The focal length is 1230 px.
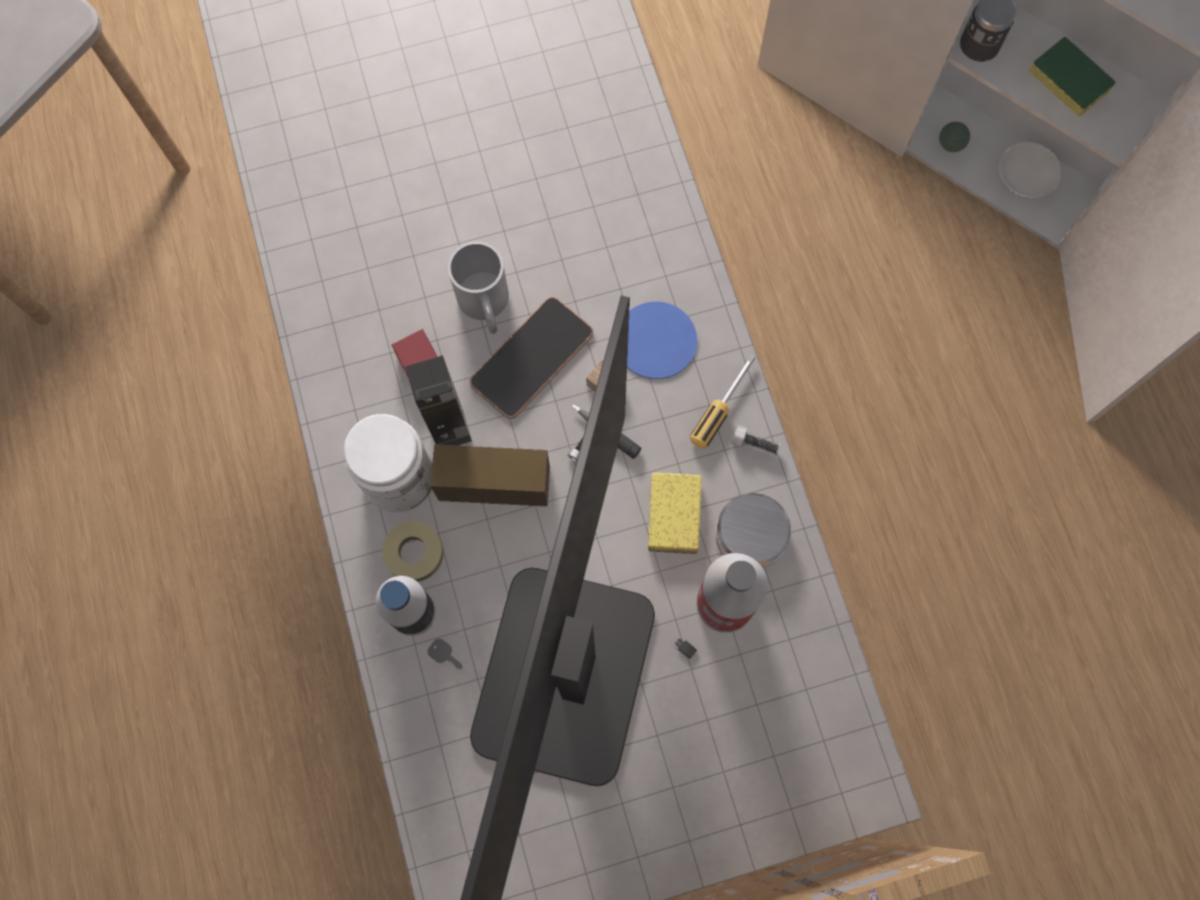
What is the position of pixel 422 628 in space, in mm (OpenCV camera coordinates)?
(-199, 200, 1385)

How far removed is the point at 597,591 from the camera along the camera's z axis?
1413mm

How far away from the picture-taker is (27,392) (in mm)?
2229

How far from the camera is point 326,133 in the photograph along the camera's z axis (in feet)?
5.220

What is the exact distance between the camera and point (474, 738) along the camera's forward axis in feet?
4.491

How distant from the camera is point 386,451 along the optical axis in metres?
1.340

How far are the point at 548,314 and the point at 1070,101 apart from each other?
1046 mm

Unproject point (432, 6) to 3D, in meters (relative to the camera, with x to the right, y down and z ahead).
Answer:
(-0.223, -0.590, 1.643)

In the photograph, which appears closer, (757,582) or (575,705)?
(757,582)

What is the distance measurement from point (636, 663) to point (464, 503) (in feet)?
0.903

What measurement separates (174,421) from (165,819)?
68.5 cm

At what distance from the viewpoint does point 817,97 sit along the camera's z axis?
7.745 feet

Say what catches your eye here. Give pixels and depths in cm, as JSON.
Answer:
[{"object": "key", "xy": [442, 653], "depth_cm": 140.2}, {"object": "can", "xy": [753, 528], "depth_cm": 140.7}]

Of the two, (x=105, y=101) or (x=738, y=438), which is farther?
(x=105, y=101)

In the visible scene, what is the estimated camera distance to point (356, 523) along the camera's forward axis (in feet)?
4.750

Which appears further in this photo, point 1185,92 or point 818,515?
point 818,515

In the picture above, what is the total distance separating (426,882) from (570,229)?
0.790 meters

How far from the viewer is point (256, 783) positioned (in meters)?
2.037
